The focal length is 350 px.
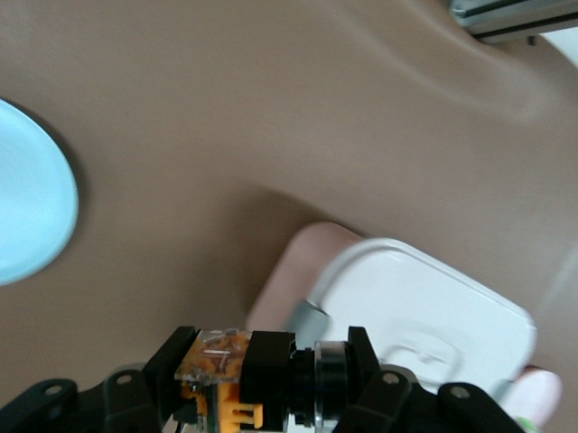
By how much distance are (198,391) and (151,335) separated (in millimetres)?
346

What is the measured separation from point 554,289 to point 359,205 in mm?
494

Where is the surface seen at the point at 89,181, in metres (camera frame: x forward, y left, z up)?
(0.356, 0.207, 0.040)

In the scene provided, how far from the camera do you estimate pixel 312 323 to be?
0.998 feet

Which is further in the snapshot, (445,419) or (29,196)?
(29,196)

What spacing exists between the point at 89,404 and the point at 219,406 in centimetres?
4.1

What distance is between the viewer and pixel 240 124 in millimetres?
389

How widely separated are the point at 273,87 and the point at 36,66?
0.732ft

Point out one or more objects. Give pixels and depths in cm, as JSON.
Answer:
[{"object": "switch", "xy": [262, 383], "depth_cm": 12.2}, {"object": "blue plate", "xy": [28, 216], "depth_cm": 34.1}]

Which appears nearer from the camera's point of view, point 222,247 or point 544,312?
point 222,247

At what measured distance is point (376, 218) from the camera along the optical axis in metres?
0.486

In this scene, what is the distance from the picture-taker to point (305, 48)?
388 mm

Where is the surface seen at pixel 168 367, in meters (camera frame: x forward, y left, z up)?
(0.124, 0.044, -0.052)

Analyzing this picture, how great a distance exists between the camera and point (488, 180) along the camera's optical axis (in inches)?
21.07

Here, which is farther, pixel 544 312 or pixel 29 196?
pixel 544 312

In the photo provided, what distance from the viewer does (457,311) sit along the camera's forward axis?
0.371m

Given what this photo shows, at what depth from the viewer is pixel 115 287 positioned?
397mm

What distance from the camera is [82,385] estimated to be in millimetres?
418
